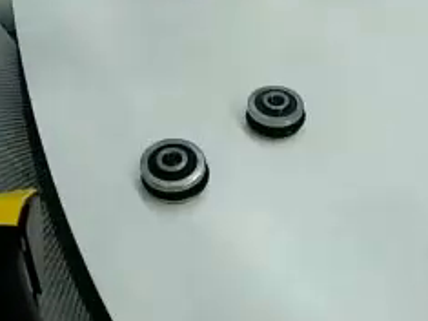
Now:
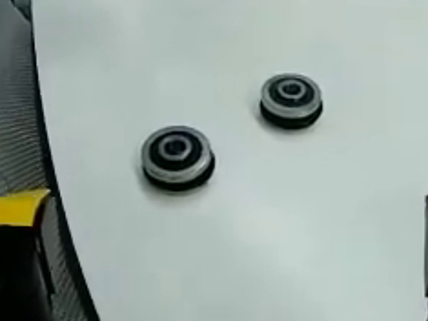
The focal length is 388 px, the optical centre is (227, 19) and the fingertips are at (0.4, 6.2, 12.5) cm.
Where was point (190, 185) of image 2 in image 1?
[186, 194]
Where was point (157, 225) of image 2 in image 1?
[159, 232]
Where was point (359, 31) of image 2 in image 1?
[337, 42]
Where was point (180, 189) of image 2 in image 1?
[178, 198]
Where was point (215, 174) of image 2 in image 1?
[210, 183]
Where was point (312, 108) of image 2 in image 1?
[296, 117]
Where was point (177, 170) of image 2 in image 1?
[174, 180]
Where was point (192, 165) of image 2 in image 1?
[188, 175]
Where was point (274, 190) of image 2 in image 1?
[265, 195]
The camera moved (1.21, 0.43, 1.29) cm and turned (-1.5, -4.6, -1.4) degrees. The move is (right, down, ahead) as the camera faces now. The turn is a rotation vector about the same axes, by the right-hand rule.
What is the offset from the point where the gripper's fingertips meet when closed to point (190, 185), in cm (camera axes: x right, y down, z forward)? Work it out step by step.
Same point in image 1: (186, 194)
Lens distortion: large, but it mostly cancels out here
Without the rotation = (186, 194) rotated by (1.5, 4.6, 1.4) degrees = (214, 180)
Disparity in x = 214 - 190 = 24 px
Pixels from centre = 214 - 227 = -13 px
Depth = (focal length · move right - pixels from centre · move ahead) / disparity = (388 · 1.21 - (-13) · 1.29) / 24 = (469.48 - (-16.77)) / 24 = 486.25 / 24 = 20.3 cm
Right of the camera ≈ -2.1 cm
Down from the camera ≈ 9.3 cm
From the fingertips = (right, down, depth) - fingertips = (-2.1, 9.3, 20.3) - (0.4, 6.2, 12.5) = (-2.5, 3.1, 7.8) cm
Would the fingertips close on that exact spot? no
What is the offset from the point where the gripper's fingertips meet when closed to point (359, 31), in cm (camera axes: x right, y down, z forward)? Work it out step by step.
Same point in image 1: (337, 42)
Lens distortion: too large to triangulate
Depth ≈ 35.9 cm
Right of the camera ≈ 12.7 cm
Down from the camera ≈ 1.2 cm
From the fingertips = (right, down, depth) - fingertips = (12.7, 1.2, 35.9) - (0.4, 6.2, 12.5) = (12.3, -5.0, 23.4) cm
Would the fingertips close on that exact spot? no
